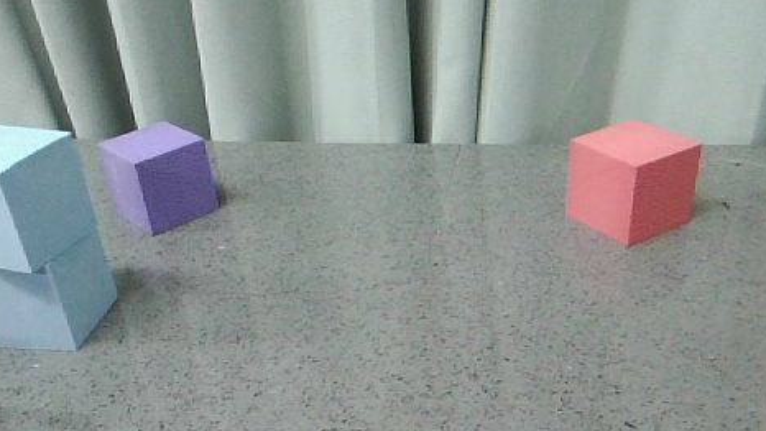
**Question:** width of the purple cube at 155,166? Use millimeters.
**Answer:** 78mm.

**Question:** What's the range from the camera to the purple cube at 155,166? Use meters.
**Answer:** 0.596m.

